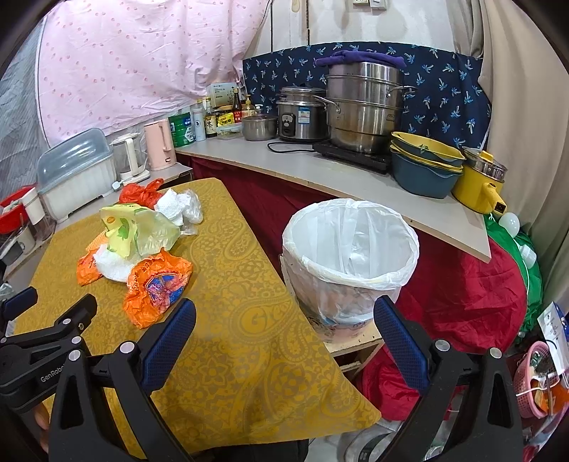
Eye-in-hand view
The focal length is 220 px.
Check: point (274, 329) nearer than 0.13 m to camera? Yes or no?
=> no
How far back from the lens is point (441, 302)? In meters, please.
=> About 0.539 m.
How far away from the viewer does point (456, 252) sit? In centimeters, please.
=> Close to 45.5 cm.
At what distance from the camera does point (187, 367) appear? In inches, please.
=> About 8.5 in from the camera.
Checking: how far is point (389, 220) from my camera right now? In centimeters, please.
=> Point (389, 220) sits about 44.3 cm away.
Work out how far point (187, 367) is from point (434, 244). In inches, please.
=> Best guess: 23.5 in.
